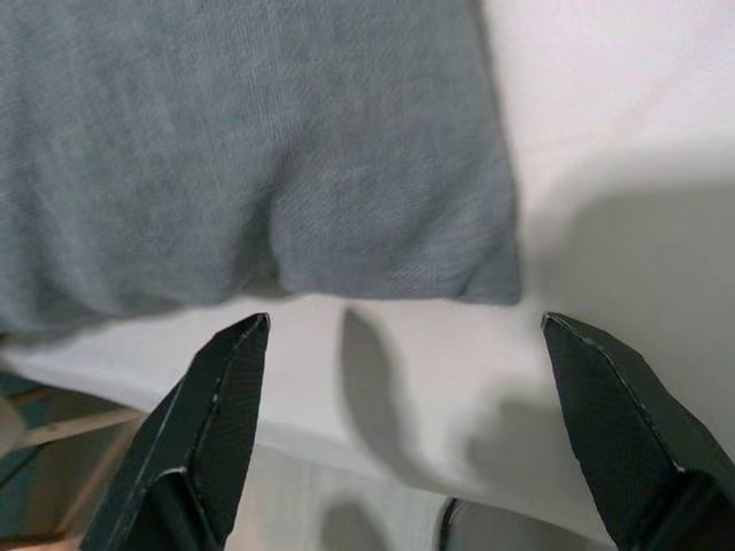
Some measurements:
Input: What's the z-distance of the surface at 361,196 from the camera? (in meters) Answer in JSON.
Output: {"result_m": 0.093}
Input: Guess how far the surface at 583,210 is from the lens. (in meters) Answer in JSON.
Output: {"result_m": 0.106}
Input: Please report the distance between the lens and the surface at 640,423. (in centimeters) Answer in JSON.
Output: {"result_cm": 7.4}
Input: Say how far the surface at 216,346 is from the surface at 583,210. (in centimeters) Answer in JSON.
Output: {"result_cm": 8.5}
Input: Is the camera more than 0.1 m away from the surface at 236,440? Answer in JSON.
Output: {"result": false}
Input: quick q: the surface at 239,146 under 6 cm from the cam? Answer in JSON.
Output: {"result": false}
